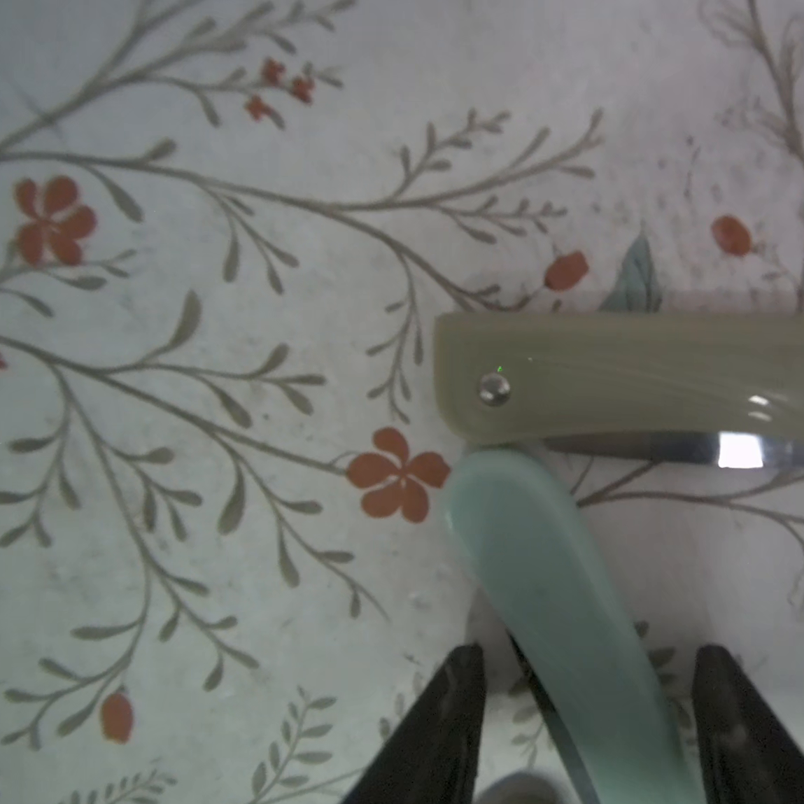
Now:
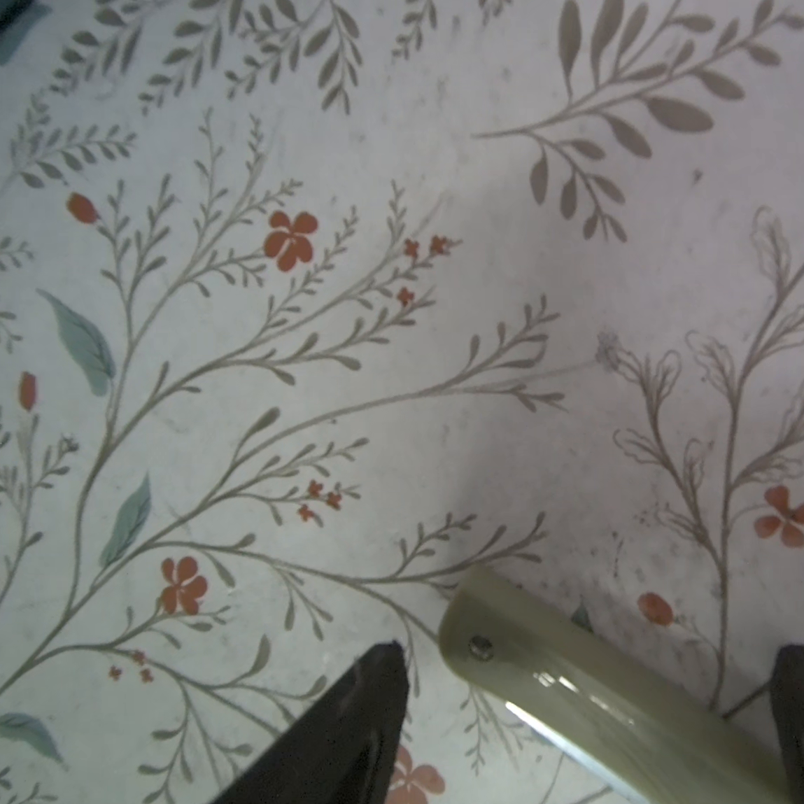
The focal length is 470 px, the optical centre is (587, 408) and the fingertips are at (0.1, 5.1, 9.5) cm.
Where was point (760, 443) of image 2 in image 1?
out of view
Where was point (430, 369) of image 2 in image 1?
out of view
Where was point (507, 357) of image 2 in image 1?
out of view
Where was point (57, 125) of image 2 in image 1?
out of view
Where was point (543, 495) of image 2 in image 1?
[602, 85]
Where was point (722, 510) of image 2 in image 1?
out of view
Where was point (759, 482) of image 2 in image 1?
out of view
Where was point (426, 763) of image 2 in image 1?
[427, 450]
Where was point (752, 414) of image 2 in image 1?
out of view
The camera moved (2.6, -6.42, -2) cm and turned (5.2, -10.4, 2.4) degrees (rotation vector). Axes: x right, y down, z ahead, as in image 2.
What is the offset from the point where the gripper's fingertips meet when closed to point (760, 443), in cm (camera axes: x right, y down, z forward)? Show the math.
Match in image 1: out of view, so can't triangulate
Depth ≈ 9.7 cm
Right of the camera = (x - centre x) · depth / focal length = (760 - 587) · 9.7 / 470 = 3.6 cm
Down from the camera = (y - centre y) · depth / focal length = (443 - 408) · 9.7 / 470 = 0.7 cm
Offset = (right, down, depth) - fingertips = (3.6, 0.7, 9.7) - (0.1, 5.1, 9.5) = (3.5, -4.4, 0.2) cm
If I closed now, would that point be between the fingertips? no
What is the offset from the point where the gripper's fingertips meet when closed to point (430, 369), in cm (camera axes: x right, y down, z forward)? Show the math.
Match in image 1: out of view, so can't triangulate
Depth ≈ 10.9 cm
Right of the camera = (x - centre x) · depth / focal length = (430 - 587) · 10.9 / 470 = -3.6 cm
Down from the camera = (y - centre y) · depth / focal length = (369 - 408) · 10.9 / 470 = -0.9 cm
Offset = (right, down, depth) - fingertips = (-3.6, -0.9, 10.9) - (0.1, 5.1, 9.5) = (-3.7, -6.0, 1.4) cm
If I closed now, would that point be between the fingertips? no
